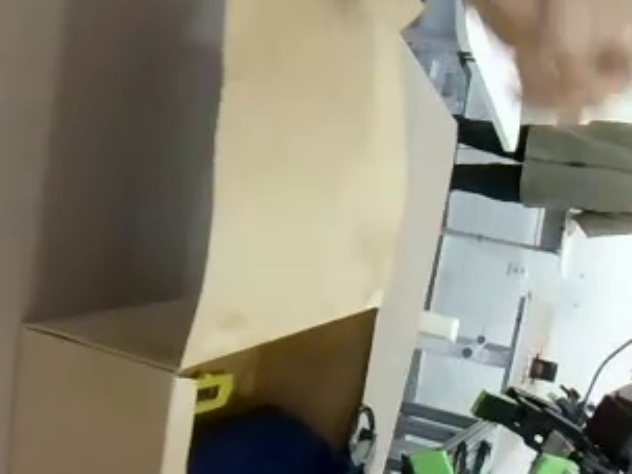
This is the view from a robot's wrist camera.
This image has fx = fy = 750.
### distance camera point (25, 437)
Approx. 30.8 centimetres.

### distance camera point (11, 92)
Approx. 27.9 centimetres.

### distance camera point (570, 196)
Approx. 333.5 centimetres.

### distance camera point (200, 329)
Approx. 28.0 centimetres.

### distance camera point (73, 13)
Approx. 30.4 centimetres.

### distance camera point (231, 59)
Approx. 27.2 centimetres.

